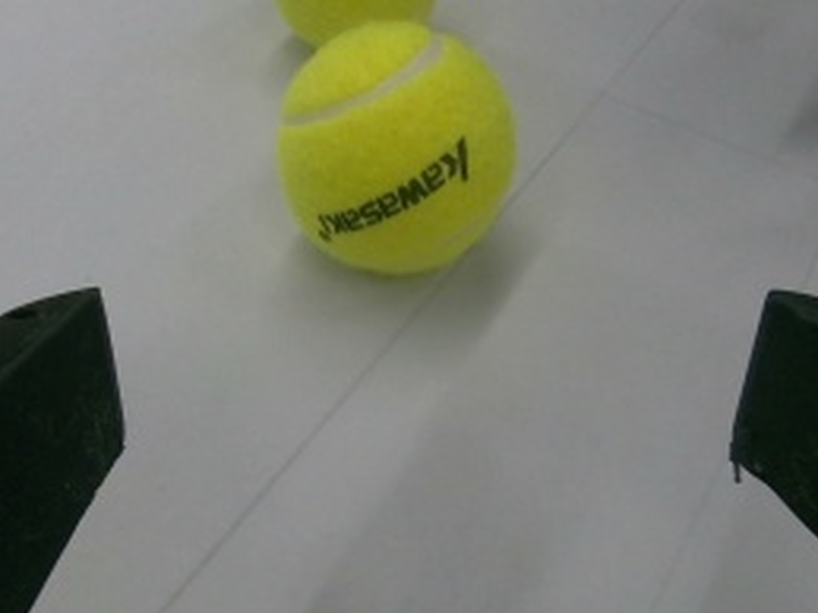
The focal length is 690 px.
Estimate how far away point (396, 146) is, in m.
0.164
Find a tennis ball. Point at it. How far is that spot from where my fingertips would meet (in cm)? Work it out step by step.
Where the fingertips would meet: at (415, 349), depth: about 10.8 cm
Tennis ball: at (396, 134), depth: about 16.3 cm
Forward = object depth - fingertip depth = 16.3 - 10.8 = 5.5 cm
Right of the fingertips: about -0.2 cm
Down from the fingertips: about -5.4 cm
Total distance = sqrt(forward^2 + right^2 + down^2) = sqrt(5.5^2 + (-0.2)^2 + (-5.4)^2) = 7.7 cm
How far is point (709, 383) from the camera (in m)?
0.191
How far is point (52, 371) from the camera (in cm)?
7.9
